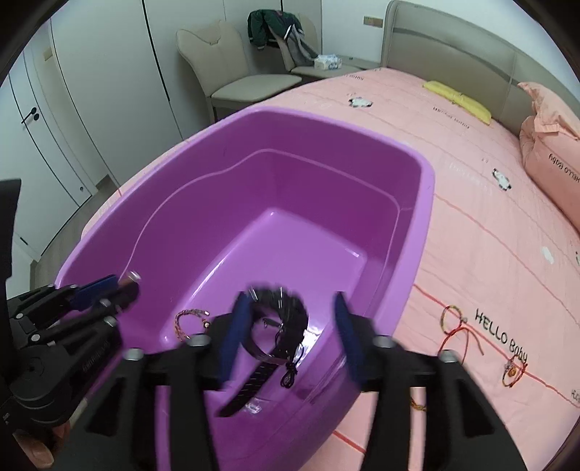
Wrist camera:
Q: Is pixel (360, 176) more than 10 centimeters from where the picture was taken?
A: yep
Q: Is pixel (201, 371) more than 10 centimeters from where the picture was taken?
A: nope
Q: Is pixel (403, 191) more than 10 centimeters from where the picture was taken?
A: yep
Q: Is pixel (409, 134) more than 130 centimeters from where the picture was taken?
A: nope
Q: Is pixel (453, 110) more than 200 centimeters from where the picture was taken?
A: nope
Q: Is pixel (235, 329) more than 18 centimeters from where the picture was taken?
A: nope
